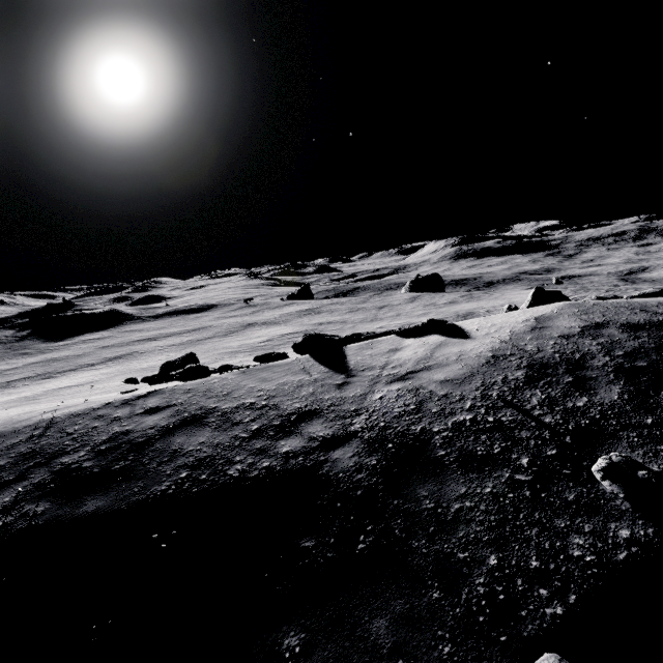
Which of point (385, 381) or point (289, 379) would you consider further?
point (289, 379)

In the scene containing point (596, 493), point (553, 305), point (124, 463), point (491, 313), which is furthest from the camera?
point (491, 313)

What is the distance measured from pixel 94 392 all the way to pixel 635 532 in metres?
38.6

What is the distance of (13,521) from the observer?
14.8 feet

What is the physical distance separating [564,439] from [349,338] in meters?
6.69

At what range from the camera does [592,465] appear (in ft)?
12.5

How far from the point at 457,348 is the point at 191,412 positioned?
19.1ft

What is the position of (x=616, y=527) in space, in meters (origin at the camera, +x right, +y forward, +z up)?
(2.73, 3.17, -1.88)

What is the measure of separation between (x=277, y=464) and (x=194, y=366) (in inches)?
296

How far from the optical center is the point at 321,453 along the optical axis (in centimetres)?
494

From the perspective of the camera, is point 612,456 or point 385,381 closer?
point 612,456

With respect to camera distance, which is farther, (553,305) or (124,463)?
(553,305)

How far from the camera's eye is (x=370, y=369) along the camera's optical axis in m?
7.70

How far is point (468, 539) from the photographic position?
11.1ft

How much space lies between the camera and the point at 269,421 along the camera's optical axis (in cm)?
598

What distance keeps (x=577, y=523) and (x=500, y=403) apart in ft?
6.74

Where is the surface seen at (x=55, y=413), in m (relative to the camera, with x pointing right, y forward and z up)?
(-6.15, 7.39, -1.84)

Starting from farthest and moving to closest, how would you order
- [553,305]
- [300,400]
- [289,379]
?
[553,305], [289,379], [300,400]

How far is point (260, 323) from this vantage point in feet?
259

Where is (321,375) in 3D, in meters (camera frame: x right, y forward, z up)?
(-0.23, 7.66, -1.02)

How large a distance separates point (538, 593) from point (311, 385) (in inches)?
196

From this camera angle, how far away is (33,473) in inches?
214

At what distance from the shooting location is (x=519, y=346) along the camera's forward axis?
6.70 meters
